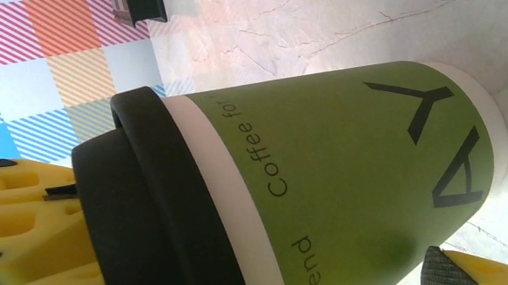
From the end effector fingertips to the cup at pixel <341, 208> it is 2.7 cm.
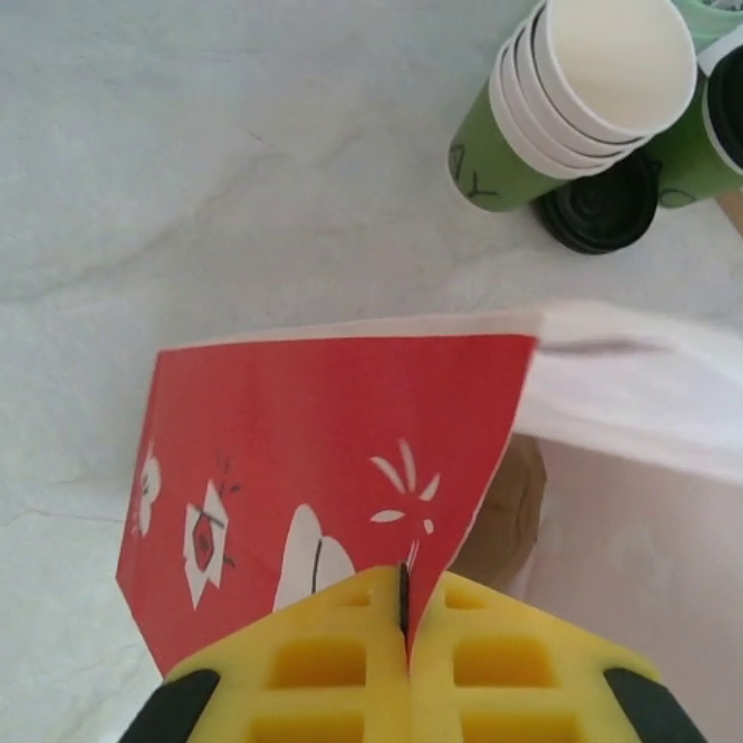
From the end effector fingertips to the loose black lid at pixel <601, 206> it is 41.5 cm.
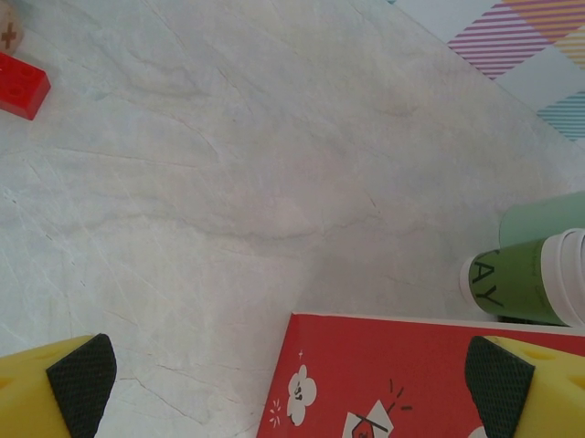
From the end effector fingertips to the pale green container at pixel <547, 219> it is 41.1 cm.
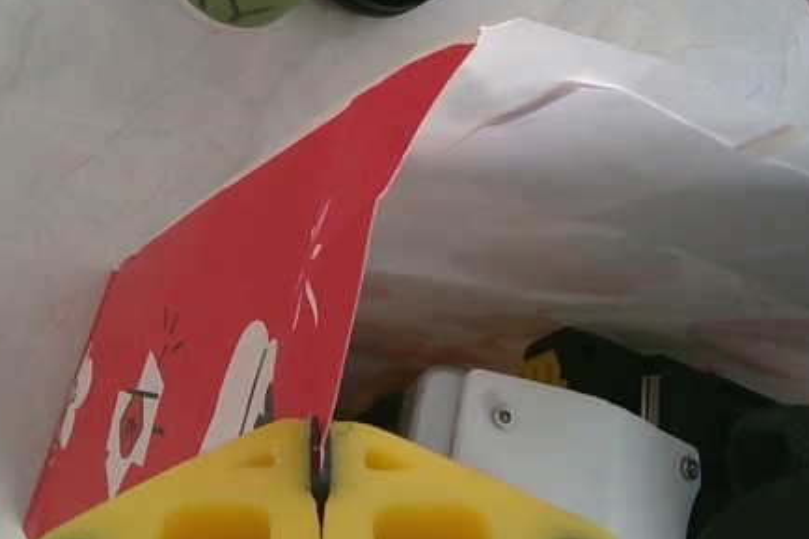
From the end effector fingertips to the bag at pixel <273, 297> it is 3.2 cm.
